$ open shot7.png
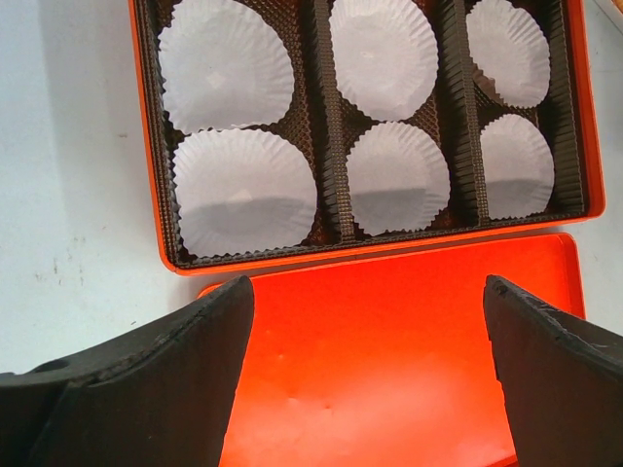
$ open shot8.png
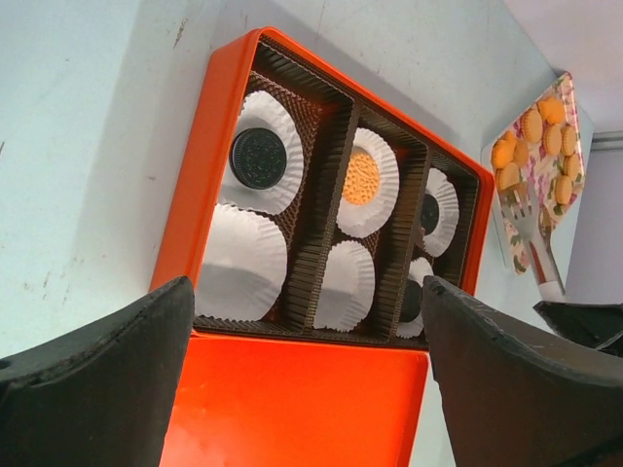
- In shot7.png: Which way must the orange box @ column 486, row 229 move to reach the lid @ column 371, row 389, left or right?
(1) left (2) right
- 1
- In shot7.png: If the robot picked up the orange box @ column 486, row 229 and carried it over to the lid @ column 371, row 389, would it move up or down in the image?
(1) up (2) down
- 2
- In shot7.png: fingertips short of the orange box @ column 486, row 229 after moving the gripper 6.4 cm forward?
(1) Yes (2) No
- 1
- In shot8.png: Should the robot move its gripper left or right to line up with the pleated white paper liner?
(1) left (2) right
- 1
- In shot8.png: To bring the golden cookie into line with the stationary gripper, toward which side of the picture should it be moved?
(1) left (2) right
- 1
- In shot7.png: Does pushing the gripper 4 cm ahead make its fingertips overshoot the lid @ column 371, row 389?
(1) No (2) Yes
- 2
